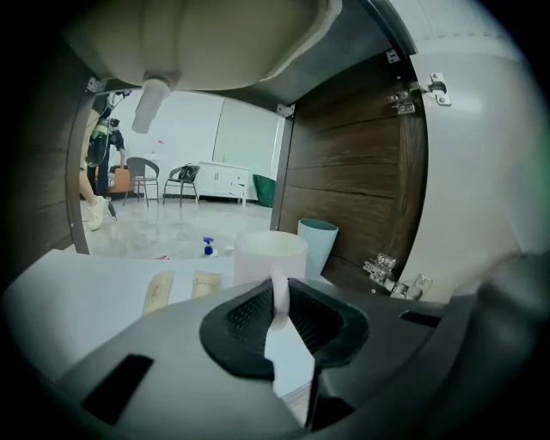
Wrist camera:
Query: Identify the one closer to the camera: the surface at [339, 238] or the surface at [182, 210]. Reply in plain English.
Result: Of the surface at [339, 238] and the surface at [182, 210], the one in front from the camera's view is the surface at [339, 238].
Query: Now find how far the surface at [345, 231] is from the surface at [384, 186]. Reply in plain English.
Result: Going straight from the surface at [384, 186] to the surface at [345, 231] covers 0.112 m.
Query: Give the depth of the surface at [384, 186] relative to the camera. Reply in plain English.
Result: From the lens, the surface at [384, 186] is about 0.177 m away.
